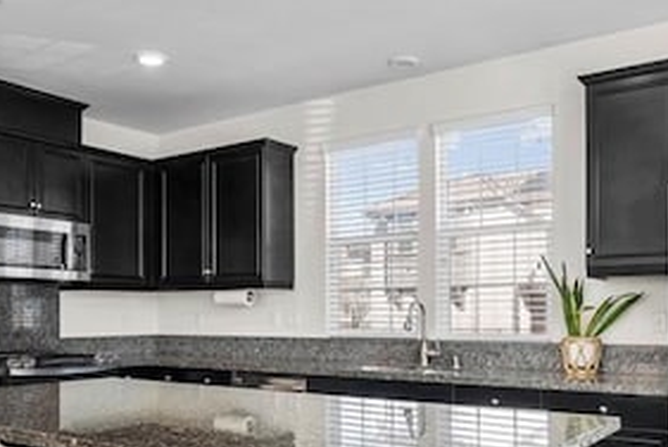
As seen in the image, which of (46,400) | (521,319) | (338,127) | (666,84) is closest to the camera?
(46,400)

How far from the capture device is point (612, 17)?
12.5 ft

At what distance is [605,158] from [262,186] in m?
2.29

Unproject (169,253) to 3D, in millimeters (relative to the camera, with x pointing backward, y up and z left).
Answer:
(-5556, -237, 1210)

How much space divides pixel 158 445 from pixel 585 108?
9.75 ft

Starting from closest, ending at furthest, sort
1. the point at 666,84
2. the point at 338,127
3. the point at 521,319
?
the point at 666,84
the point at 521,319
the point at 338,127

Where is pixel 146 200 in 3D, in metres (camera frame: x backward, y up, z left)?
(-5.61, 0.15, 1.39)

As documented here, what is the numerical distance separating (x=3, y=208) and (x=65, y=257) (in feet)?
1.68

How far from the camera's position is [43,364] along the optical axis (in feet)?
15.0

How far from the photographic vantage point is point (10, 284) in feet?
16.6

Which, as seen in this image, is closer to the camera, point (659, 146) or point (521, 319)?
point (659, 146)

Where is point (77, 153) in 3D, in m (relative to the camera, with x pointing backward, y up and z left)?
(-5.08, 0.44, 1.70)

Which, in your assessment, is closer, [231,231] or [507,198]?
[507,198]

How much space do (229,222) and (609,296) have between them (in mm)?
2577

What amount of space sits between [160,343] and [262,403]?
12.8 feet

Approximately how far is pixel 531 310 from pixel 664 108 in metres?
1.31

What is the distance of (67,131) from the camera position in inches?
203

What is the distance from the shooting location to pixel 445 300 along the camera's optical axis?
14.9ft

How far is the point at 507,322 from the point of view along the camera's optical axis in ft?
14.0

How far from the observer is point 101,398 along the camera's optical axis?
2.49m

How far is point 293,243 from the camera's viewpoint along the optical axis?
17.3ft

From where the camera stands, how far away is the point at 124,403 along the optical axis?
2.37 meters
